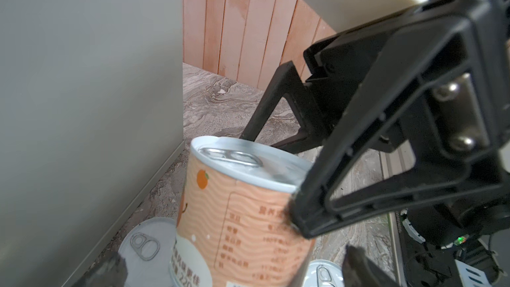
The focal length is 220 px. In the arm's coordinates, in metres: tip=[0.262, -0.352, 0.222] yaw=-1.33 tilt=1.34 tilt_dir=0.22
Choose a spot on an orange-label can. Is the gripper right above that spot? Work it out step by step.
Orange-label can: at (244, 220)
Spot straight below the gripper: (229, 262)
Offset right in the image ~ 0.004 m
Offset up in the image ~ 0.006 m
Image right, in the arm's axes = (cos(yaw), sin(yaw)) = (cos(-1.33), sin(-1.33)) = (0.238, -0.971)
Image up, in the arm's axes = (-sin(yaw), cos(yaw)) = (0.971, 0.238)
Move = offset right * image right + offset up * image up = 0.004 * (0.238, -0.971) + 0.006 * (0.971, 0.238) = (0.007, -0.002) m
Target = tip + move = (0.262, -0.352) + (0.007, -0.002) = (0.269, -0.354) m
Distance to move = sqrt(0.007**2 + (-0.002)**2) = 0.007 m
Lined up (within 0.02 m)? 0.007 < 0.02, so yes
